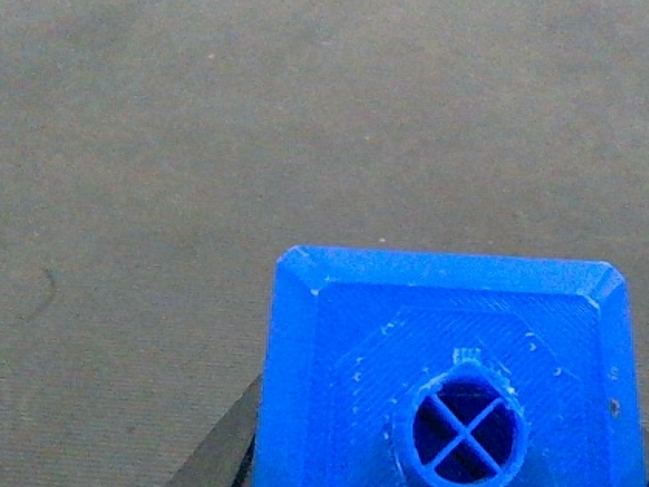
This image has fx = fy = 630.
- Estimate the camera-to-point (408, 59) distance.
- It's 53.3 centimetres away.
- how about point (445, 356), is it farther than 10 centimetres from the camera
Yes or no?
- No.
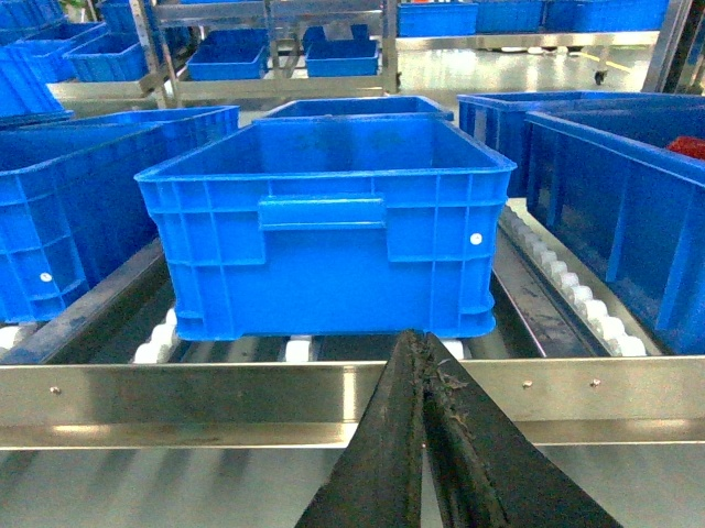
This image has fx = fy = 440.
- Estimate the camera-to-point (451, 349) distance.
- It's 41.6 centimetres away.
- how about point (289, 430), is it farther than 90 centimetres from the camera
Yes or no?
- No.
